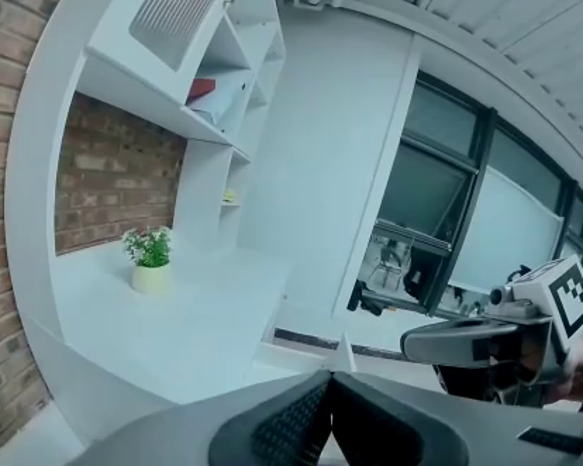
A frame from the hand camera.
Find the plant. Give the pixel, then the depth in metres. It may not be in the frame, in which case answer "skip". Answer: 148,249, 0.6 m
